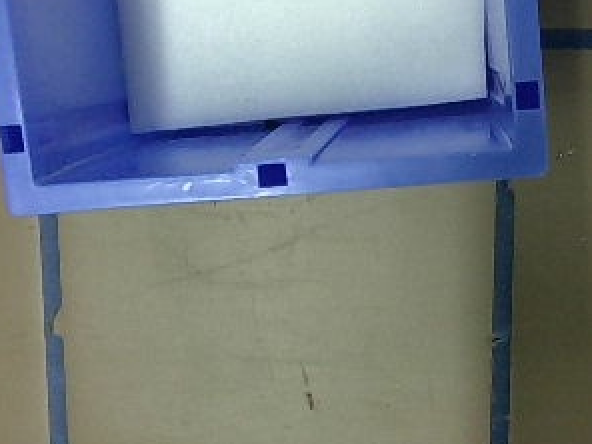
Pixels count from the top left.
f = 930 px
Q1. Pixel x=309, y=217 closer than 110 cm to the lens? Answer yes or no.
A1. Yes

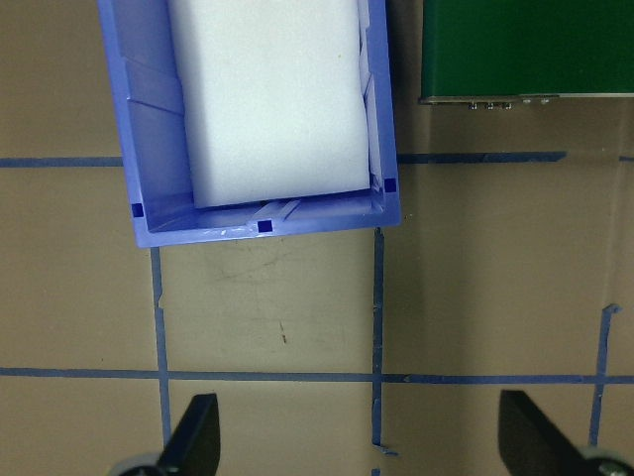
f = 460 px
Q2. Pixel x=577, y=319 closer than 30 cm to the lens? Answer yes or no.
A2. No

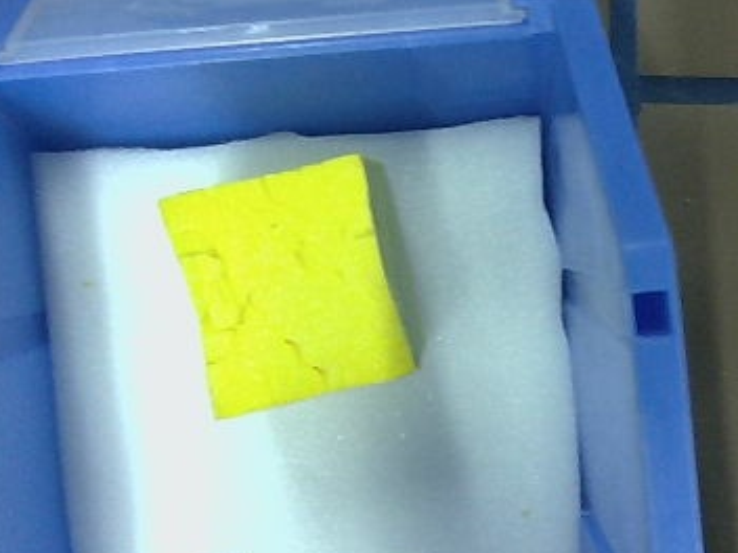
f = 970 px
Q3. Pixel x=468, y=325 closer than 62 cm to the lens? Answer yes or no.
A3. Yes

